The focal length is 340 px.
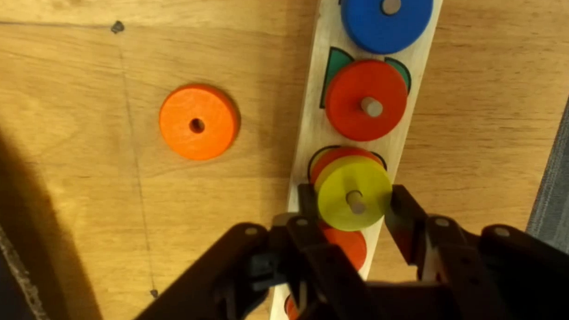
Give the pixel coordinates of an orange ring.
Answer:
(334, 160)

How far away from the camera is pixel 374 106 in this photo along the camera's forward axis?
0.138 meters

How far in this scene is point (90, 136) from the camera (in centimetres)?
17.7

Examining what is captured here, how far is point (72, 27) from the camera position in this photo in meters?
0.158

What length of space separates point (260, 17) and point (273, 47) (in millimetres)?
14

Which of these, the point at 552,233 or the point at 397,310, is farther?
the point at 552,233

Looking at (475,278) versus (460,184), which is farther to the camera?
(460,184)

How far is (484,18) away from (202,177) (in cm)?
16.4

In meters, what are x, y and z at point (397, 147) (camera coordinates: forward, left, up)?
(0.166, -0.055, 0.006)

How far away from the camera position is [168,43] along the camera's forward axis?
163 millimetres

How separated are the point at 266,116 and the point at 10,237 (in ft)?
0.533

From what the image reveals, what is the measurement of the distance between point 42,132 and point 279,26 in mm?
131

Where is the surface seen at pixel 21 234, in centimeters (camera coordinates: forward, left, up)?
(19.7, 15.0, -4.2)

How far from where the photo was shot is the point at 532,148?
0.192 meters

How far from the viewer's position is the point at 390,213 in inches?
6.34

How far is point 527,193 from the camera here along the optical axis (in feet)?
0.665

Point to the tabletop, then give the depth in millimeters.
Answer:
[224,216], 199 millimeters

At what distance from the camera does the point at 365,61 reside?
0.142 meters

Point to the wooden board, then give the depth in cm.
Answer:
(312,127), 16.0 cm

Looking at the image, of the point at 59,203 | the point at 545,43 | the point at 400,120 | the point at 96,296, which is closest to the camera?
the point at 400,120

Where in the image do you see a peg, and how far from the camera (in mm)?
(357, 205), 147 mm
